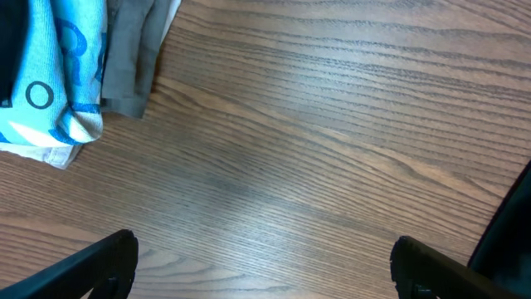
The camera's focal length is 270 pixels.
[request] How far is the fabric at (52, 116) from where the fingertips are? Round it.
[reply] Approximately 13cm.
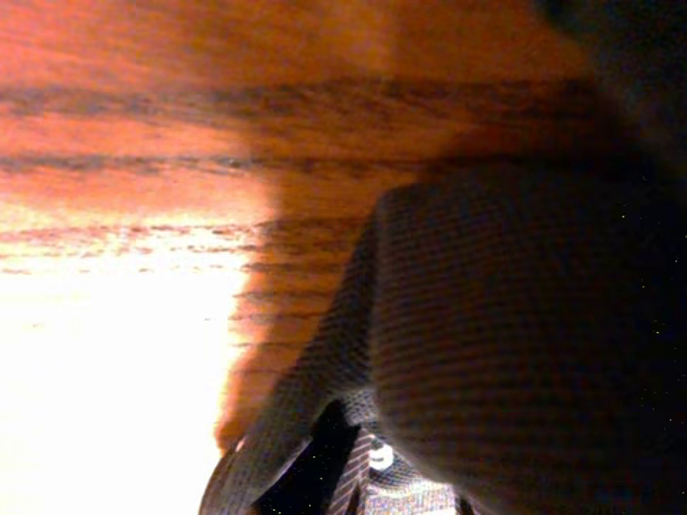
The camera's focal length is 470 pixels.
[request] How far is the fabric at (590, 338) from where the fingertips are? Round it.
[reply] Approximately 5cm.
